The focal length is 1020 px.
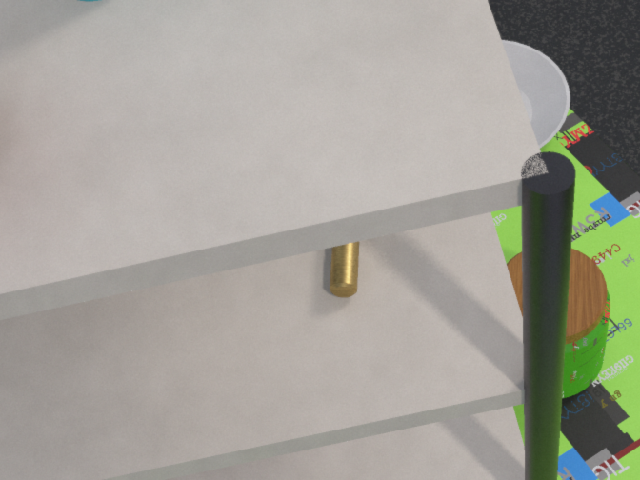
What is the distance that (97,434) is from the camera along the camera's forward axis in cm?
46.0

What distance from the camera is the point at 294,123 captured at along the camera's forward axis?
0.340m

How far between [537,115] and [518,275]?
244 millimetres

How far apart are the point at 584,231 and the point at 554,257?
20.83 inches

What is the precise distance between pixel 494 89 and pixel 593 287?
402 mm

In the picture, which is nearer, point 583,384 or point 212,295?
point 212,295

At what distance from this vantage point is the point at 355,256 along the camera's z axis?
1.566ft

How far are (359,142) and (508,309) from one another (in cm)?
16.1

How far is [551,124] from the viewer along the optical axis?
2.919 ft

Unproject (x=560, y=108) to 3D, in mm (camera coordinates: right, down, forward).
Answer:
(212, -117, 895)

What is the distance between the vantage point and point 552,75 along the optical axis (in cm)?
91.7

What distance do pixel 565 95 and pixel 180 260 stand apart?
648 mm

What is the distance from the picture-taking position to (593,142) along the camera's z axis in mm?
894

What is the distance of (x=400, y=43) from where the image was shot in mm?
352

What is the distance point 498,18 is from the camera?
2293 mm

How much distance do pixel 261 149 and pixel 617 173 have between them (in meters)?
0.603

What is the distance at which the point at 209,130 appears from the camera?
344mm

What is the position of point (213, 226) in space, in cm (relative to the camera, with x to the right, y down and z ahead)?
(-3.4, -0.4, 32.2)

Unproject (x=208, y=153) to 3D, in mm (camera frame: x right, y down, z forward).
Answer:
(-37, -29, 339)
